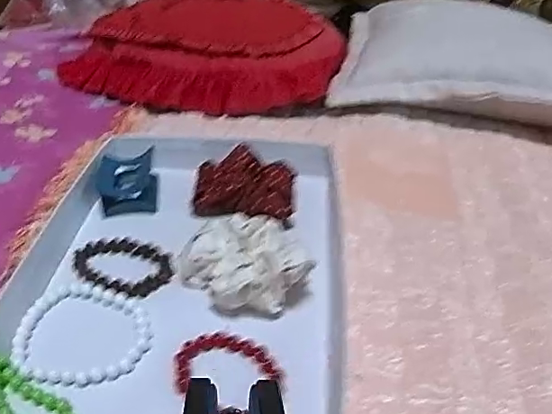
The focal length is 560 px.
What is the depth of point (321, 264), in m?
0.403
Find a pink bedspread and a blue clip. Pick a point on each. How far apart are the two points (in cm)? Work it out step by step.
Pink bedspread: pixel (512, 265), depth ≈ 40.5 cm
Blue clip: pixel (127, 187), depth ≈ 44.8 cm
Gap in the image plane ≈ 31.8 cm
Depth gap = 44.8 − 40.5 = 4.3 cm
Straight-line distance = √(gap in the image plane² + depth gap²) = √(31.8² + 4.3²) = 32.1 cm
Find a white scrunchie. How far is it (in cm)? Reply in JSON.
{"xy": [247, 260], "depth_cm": 34.9}
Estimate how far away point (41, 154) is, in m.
0.559
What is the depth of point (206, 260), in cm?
36.7
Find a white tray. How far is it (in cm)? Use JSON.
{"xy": [82, 333], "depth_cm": 35.0}
